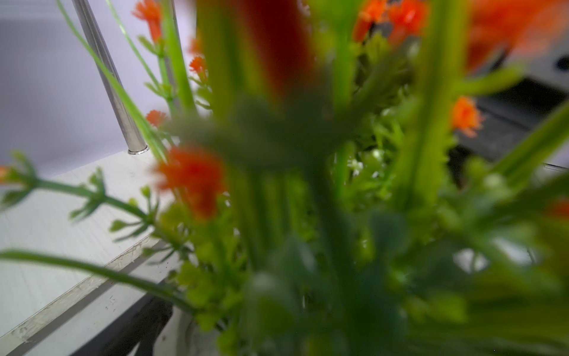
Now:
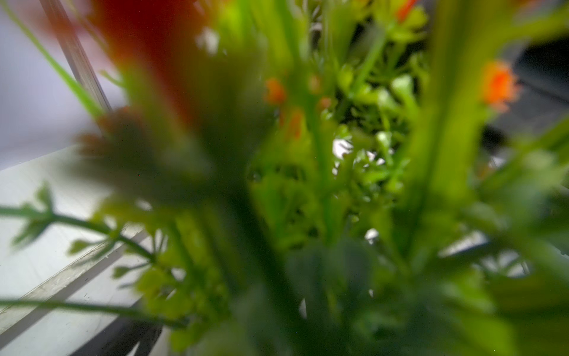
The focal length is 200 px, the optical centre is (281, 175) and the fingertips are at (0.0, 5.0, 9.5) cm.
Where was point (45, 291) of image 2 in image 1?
[81, 290]
